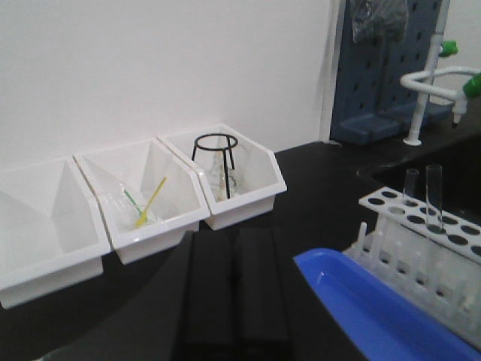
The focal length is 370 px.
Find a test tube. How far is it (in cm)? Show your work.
Location: (433, 169)
Edge pixels: (434, 164), (434, 232)
Size in the image = 232 - 164 = 68 px
Physical size ≈ 9.0 cm
Distance from the camera = focal length * physical size / size in the image = 370 * 9.0 / 68 = 49.0 cm
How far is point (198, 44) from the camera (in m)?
0.727
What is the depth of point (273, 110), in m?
0.893
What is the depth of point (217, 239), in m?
0.113
